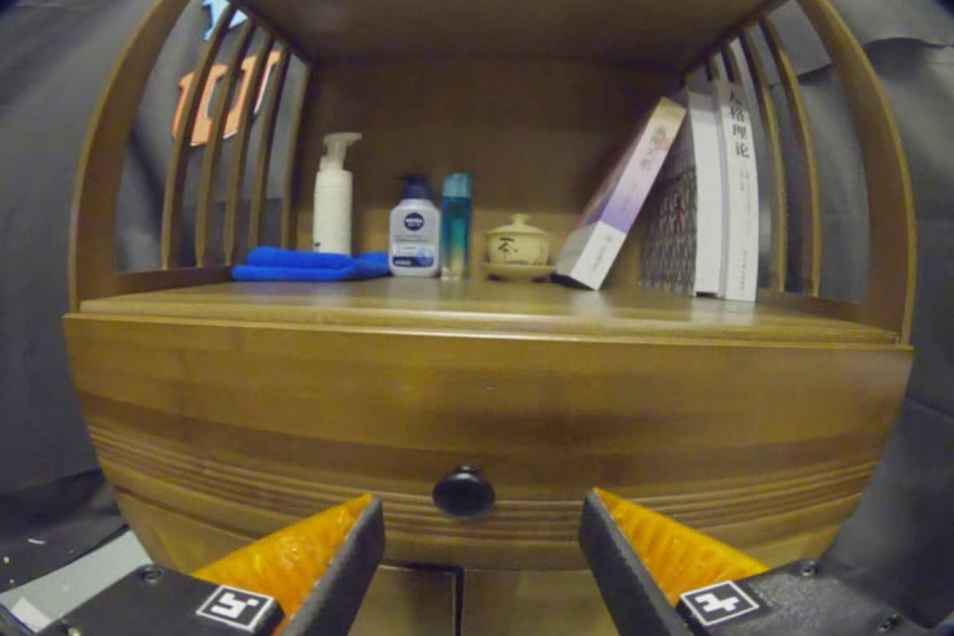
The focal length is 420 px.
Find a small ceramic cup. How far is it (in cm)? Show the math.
Pixel: (521, 245)
Edges: (487, 239), (550, 239)
Apparent size = 550 - 487 = 63 px
Physical size ~ 6.8 cm
Distance = focal length * physical size / apparent size = 420 * 6.8 / 63 = 45.3 cm
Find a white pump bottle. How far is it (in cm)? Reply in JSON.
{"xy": [330, 216], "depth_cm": 43.4}
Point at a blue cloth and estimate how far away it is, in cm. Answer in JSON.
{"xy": [273, 265], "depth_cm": 37.9}
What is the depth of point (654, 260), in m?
0.445
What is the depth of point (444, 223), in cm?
47.7
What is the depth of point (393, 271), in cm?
48.3
